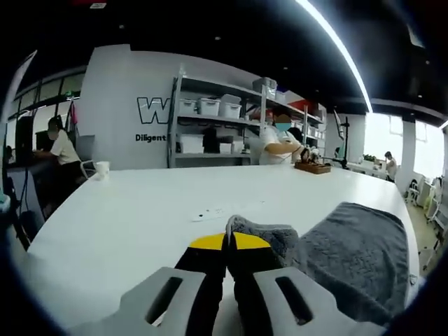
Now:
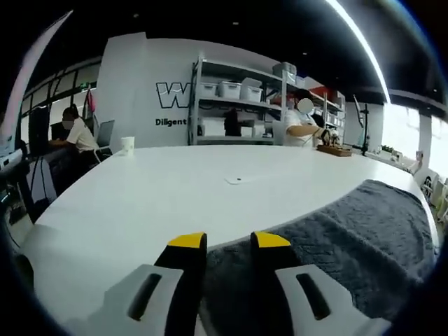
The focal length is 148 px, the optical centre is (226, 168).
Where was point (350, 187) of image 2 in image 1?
[320, 216]
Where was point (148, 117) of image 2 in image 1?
[128, 132]
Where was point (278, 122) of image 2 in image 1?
[256, 140]
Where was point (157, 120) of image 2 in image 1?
[137, 136]
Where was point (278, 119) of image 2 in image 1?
[258, 134]
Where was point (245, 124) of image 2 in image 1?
[224, 141]
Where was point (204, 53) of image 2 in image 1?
[185, 69]
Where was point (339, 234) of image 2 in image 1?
hidden
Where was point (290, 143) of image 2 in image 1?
[268, 161]
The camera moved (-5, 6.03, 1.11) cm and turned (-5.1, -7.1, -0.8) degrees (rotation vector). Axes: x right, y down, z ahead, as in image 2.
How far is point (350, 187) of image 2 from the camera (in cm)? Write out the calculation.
Match in image 1: (320, 216)
Lens distortion: too large to triangulate
Depth by eye ≈ 33.6 cm
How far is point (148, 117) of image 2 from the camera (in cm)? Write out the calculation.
Match in image 1: (128, 132)
Lens distortion: too large to triangulate
Depth by eye ≈ 210.3 cm
